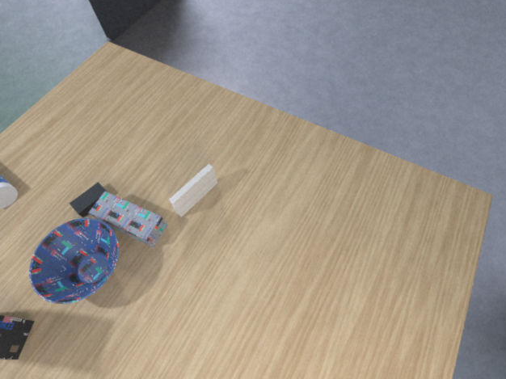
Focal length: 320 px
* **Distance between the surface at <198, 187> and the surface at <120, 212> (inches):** 6.2
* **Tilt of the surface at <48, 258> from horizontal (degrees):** 58
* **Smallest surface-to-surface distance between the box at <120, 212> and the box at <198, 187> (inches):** 1.2
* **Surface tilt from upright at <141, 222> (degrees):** 90
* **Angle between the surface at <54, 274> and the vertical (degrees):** 35
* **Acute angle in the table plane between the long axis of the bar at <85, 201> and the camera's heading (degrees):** 47
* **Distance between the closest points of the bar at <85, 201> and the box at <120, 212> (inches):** 0.6
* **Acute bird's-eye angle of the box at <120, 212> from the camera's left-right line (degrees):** 25
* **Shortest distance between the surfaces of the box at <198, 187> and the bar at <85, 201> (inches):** 6.1
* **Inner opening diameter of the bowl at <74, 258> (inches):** 5.8
